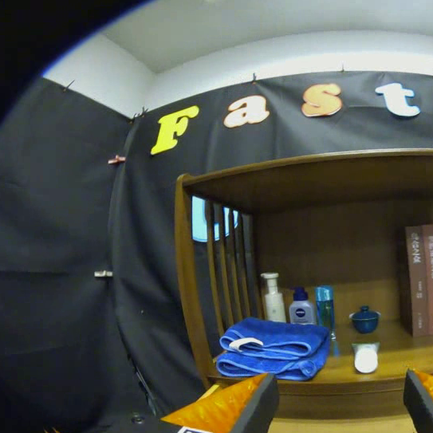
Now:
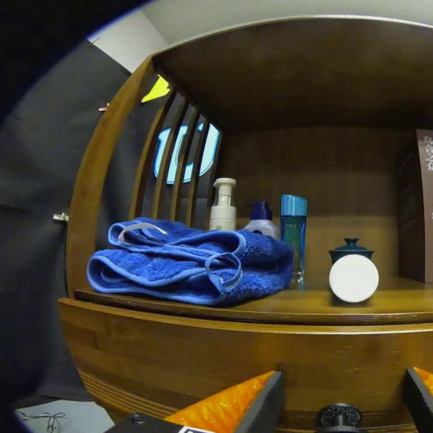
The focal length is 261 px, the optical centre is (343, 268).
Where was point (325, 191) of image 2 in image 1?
[340, 261]
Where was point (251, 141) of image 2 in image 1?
[277, 221]
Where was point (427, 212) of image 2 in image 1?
[413, 292]
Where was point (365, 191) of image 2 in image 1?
[372, 261]
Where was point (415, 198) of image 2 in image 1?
[406, 278]
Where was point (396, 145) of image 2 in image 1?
[393, 220]
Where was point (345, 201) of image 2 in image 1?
[358, 270]
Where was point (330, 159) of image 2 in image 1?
[342, 235]
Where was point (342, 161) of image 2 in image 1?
[352, 237]
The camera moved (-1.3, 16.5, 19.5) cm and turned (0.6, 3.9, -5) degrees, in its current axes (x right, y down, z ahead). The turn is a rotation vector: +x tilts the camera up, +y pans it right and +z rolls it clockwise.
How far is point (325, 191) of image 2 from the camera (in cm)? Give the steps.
Same point in image 1: (340, 261)
Lens distortion: too large to triangulate
Estimated depth ≈ 50.0 cm
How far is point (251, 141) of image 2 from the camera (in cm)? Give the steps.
Same point in image 1: (277, 221)
Lens distortion: too large to triangulate
Estimated depth ≈ 48.8 cm
